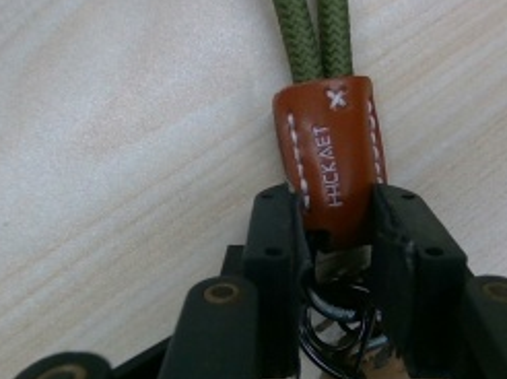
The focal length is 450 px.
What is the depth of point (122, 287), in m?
0.108
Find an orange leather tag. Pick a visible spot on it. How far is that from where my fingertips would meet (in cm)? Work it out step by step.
Where the fingertips would meet: pixel (337, 219), depth ≈ 11.4 cm
Orange leather tag: pixel (324, 110), depth ≈ 8.5 cm
Ahead = object depth − fingertip depth = 8.5 − 11.4 = -2.9 cm
Right of the fingertips ≈ -0.5 cm
Down from the fingertips ≈ -2.2 cm
Total distance = √(ahead² + right² + down²) = √((-2.9)² + (-0.5)² + (-2.2)²) = 3.7 cm
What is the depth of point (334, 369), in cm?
8.8
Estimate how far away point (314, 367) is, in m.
0.102
